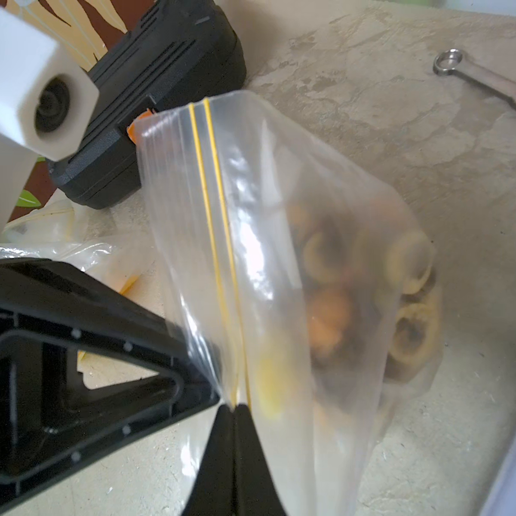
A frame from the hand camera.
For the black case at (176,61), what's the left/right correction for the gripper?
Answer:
left 0.05 m
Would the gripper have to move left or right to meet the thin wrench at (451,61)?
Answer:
right
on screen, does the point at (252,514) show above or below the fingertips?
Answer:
below
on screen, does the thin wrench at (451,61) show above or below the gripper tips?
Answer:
above
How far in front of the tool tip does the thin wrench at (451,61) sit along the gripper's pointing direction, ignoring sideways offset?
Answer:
0.21 m
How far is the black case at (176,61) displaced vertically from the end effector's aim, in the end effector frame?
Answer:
up 0.12 m
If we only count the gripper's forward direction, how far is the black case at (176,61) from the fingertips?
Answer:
0.26 m
